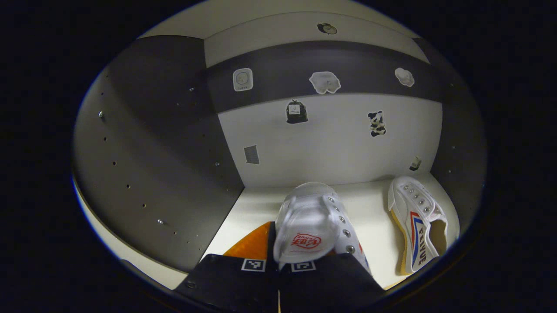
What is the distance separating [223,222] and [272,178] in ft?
0.51

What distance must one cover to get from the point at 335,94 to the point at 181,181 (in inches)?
10.84

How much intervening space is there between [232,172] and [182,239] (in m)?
0.19

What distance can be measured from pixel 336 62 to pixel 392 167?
271 mm

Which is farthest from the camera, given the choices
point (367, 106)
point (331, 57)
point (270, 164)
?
point (270, 164)

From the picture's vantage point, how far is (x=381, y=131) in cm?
20.4

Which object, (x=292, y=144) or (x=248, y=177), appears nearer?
(x=292, y=144)

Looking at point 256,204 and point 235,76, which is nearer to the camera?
point 235,76

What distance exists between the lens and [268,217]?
0.832 ft

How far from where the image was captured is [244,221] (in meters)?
0.25

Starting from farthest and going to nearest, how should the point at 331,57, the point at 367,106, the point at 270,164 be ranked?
1. the point at 270,164
2. the point at 367,106
3. the point at 331,57

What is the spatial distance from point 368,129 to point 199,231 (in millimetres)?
350

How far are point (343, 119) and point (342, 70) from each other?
0.10 metres

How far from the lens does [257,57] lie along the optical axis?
17.1 centimetres

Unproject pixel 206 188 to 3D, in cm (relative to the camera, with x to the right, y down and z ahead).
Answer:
(-11.9, 5.9, 20.7)

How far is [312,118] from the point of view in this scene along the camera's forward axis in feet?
0.72

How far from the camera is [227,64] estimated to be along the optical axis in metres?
0.18

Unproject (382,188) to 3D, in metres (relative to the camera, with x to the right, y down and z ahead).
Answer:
(0.245, 0.082, 0.250)

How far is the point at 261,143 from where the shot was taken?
260 millimetres

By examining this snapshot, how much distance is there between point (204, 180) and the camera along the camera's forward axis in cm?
20.4

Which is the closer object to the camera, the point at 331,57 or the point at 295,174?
the point at 331,57

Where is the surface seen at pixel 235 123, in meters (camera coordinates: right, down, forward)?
(-0.080, -0.071, 0.245)

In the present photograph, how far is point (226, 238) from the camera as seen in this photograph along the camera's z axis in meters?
0.21
